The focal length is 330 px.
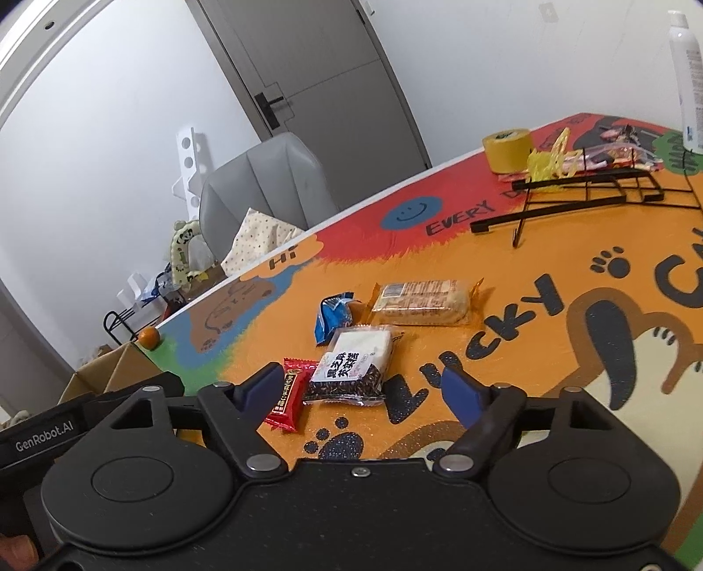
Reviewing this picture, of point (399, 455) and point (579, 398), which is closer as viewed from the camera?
point (579, 398)

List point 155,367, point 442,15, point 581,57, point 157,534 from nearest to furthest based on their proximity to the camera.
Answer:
point 157,534 < point 155,367 < point 581,57 < point 442,15

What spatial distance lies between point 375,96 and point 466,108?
741 millimetres

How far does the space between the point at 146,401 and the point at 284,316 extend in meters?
0.31

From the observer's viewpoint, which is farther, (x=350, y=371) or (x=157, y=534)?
(x=350, y=371)

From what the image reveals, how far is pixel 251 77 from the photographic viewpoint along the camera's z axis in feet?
4.86

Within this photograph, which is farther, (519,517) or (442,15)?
(442,15)

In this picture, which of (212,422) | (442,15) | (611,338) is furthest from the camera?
(442,15)

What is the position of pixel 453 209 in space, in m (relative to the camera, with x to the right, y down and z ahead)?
(0.122, -0.106, 0.415)

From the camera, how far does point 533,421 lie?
82 mm

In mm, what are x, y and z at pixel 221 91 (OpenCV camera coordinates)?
(-781, -1115, 1480)

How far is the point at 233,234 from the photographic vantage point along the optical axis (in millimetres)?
1034

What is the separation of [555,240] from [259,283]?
41.0 centimetres

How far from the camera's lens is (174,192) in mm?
1593

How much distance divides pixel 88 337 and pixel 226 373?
2.62 meters

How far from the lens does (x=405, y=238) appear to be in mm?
408

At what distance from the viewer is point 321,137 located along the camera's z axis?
174.9 cm

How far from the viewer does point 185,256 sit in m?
1.56

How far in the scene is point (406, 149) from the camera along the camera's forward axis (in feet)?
6.19

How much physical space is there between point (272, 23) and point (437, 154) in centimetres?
124.2

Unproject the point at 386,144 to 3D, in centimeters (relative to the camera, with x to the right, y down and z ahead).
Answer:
(15.8, -87.7, 185.1)

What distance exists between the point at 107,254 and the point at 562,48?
8.279ft

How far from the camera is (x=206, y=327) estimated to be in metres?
0.46
